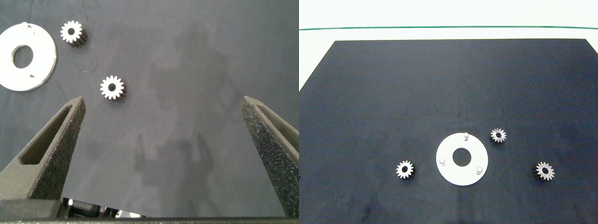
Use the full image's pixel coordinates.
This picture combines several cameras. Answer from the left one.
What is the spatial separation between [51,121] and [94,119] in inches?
11.02

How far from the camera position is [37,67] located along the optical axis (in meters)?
0.386

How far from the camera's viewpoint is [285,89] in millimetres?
344

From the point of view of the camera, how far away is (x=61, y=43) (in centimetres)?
39.4

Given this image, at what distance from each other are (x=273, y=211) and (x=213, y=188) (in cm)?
9.7

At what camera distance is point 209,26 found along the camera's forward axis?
36.8 centimetres

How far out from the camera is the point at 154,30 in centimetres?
37.8

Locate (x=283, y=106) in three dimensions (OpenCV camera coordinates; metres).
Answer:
(0.224, -0.010, 0.341)

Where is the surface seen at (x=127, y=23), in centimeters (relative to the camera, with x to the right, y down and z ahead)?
(-4.1, -17.0, 38.5)

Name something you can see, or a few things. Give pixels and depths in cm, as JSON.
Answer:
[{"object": "disc", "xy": [41, 62], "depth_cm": 38.6}]

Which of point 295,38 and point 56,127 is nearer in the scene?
point 56,127

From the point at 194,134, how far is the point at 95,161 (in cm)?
18.3

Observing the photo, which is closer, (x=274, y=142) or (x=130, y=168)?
(x=274, y=142)

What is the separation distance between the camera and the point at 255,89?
349 mm

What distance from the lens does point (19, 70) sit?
0.389 m

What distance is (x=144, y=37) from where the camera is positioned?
378 mm

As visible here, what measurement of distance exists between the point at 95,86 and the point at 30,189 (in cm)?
32.6

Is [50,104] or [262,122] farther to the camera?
[50,104]
